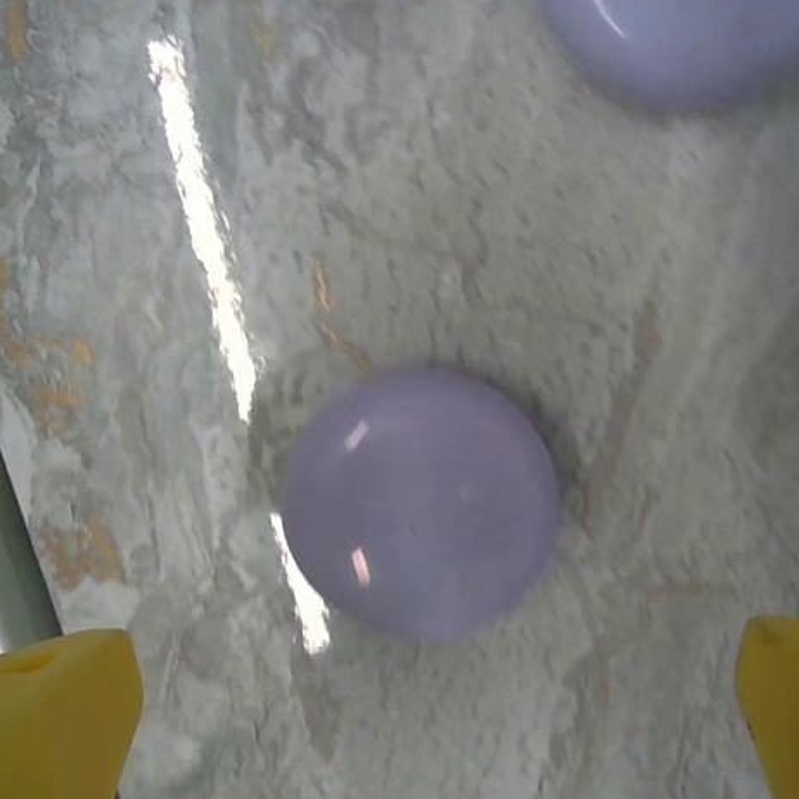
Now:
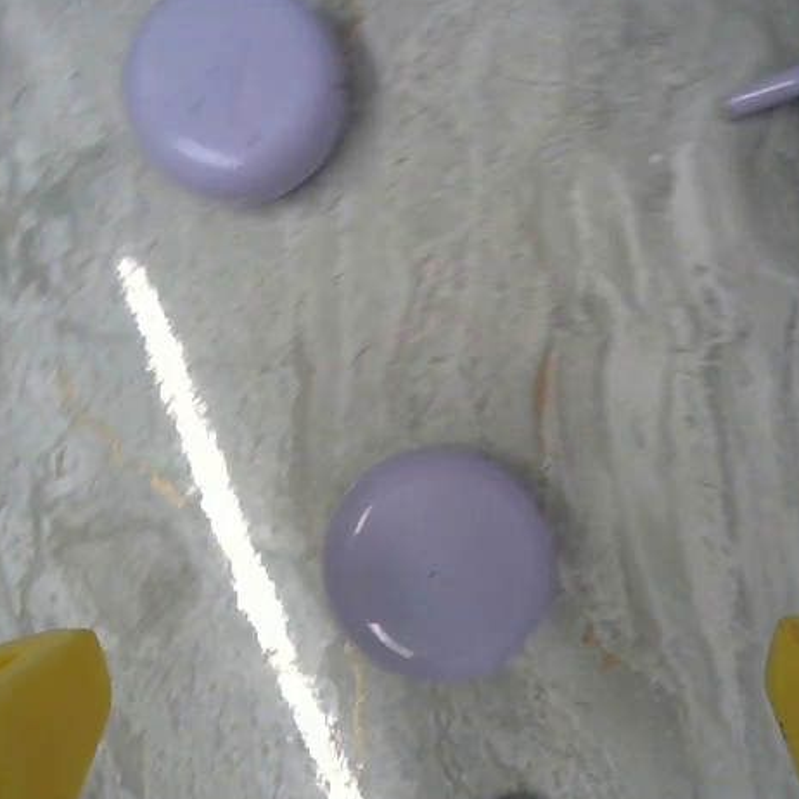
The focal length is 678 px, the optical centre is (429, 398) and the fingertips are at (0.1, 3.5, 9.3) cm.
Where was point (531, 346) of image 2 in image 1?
out of view
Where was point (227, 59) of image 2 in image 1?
out of view
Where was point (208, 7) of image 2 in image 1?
out of view
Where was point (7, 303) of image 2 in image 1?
[260, 157]
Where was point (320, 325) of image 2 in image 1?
[685, 292]
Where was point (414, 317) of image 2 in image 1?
out of view
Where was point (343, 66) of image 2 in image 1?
out of view
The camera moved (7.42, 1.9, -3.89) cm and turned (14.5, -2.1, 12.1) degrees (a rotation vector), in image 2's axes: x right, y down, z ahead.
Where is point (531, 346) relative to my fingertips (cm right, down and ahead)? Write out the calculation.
Match in image 1: out of view, so can't triangulate
Depth by eye ≈ 15.6 cm
Right of the camera = (x − centre x) × depth / focal length = (531 − 429) × 15.6 / 678 = 2.3 cm
Down from the camera = (y − centre y) × depth / focal length = (346 − 398) × 15.6 / 678 = -1.2 cm
Offset = (right, down, depth) − fingertips = (2.3, -1.2, 15.6) − (0.1, 3.5, 9.3) = (2.2, -4.7, 6.3) cm
Between the fingers? no
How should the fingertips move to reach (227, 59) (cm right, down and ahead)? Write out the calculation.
Match in image 1: out of view, so can't triangulate
Depth by eye ≈ 14.4 cm
Right of the camera = (x − centre x) × depth / focal length = (227 − 429) × 14.4 / 678 = -4.3 cm
Down from the camera = (y − centre y) × depth / focal length = (59 − 398) × 14.4 / 678 = -7.2 cm
Offset = (right, down, depth) − fingertips = (-4.3, -7.2, 14.4) − (0.1, 3.5, 9.3) = (-4.4, -10.7, 5.1) cm
Between the fingers? no
